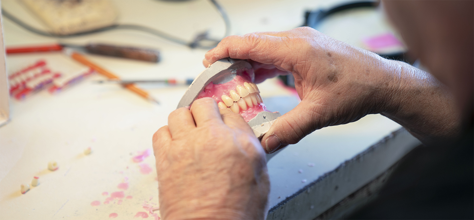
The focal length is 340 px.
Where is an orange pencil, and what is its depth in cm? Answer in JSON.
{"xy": [110, 75], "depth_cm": 36.6}
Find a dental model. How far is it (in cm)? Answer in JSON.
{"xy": [233, 93], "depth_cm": 24.7}
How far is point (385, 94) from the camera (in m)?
0.244
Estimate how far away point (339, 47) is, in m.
0.242
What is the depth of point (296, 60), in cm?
23.9
